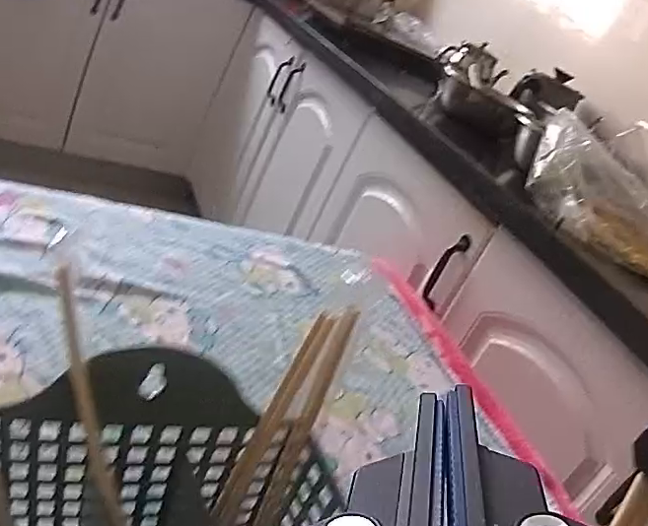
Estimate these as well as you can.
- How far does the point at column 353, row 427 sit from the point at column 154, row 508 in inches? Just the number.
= 9.6
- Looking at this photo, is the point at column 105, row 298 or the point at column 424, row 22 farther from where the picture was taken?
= point at column 424, row 22
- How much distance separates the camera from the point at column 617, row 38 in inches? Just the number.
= 49.2
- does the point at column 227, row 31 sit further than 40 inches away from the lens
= yes
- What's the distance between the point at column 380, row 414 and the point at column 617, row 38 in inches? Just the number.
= 45.8
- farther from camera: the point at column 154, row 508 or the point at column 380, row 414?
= point at column 380, row 414
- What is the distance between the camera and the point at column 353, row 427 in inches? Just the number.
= 20.2
